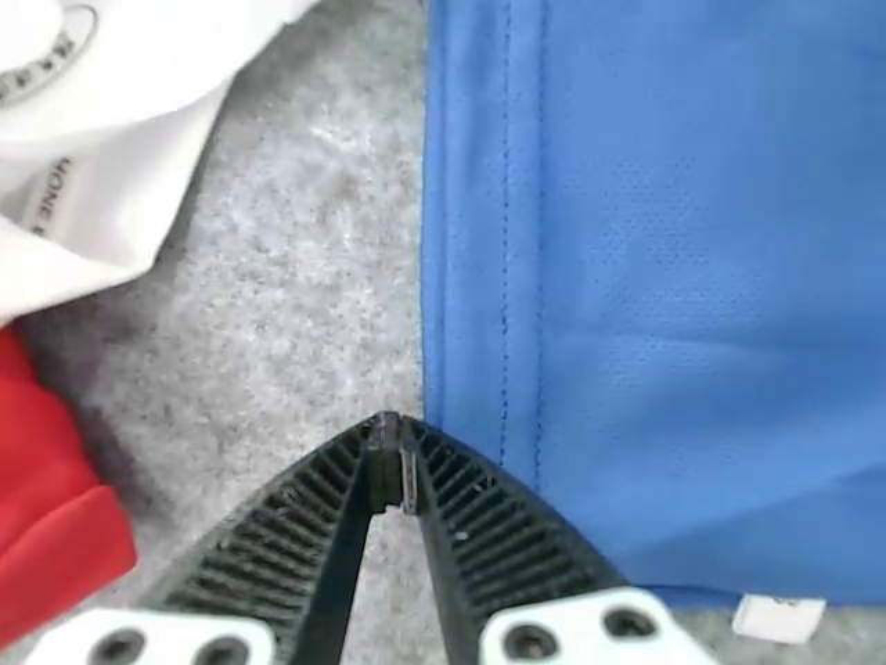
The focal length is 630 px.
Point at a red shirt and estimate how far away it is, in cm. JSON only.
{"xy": [49, 527], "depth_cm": 10.6}
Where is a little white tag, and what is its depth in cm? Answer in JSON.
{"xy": [775, 615], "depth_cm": 12.8}
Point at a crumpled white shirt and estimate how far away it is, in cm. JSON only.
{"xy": [126, 125], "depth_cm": 11.3}
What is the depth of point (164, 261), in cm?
13.3
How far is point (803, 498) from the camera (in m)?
0.124
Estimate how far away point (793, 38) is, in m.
0.120
